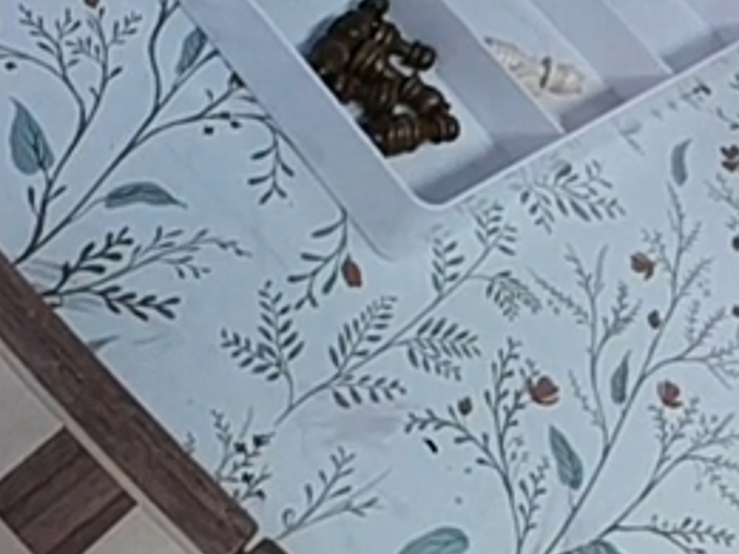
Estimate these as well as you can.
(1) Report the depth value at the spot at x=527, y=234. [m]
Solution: 0.373 m
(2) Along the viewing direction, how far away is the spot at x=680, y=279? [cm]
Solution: 38.9 cm
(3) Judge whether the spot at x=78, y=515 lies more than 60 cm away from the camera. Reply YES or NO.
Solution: NO
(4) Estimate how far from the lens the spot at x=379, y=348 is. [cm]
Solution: 32.7 cm
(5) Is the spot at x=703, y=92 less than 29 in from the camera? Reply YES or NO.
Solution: YES
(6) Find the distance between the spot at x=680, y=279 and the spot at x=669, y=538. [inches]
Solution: 4.5 in
